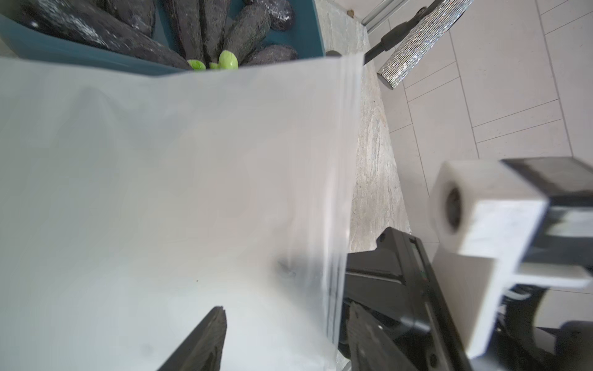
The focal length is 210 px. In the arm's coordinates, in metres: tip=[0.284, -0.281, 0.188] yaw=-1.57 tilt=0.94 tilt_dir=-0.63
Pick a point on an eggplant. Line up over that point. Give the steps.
Eggplant: at (281, 14)
Spot straight below the gripper: (189, 276)
Gap right in the picture ≈ 0.092 m
Gap up in the picture ≈ 0.379 m
Picture right, in the arm's axes = (cos(yaw), sin(yaw)) = (cos(-1.57), sin(-1.57)) = (0.001, -1.000)
Picture up, in the arm's axes = (-sin(yaw), cos(yaw)) = (1.000, 0.001)
Move = gap right * picture right + gap up * picture up = 0.092 * (0.001, -1.000) + 0.379 * (1.000, 0.001) = (0.379, -0.092) m
Goal = tip + move = (0.284, -0.281) + (0.379, -0.092) = (0.663, -0.373) m
Distance to move = sqrt(0.379^2 + (-0.092)^2) = 0.390 m
Lined up before the move (within 0.02 m)? 0.390 >= 0.02, so no
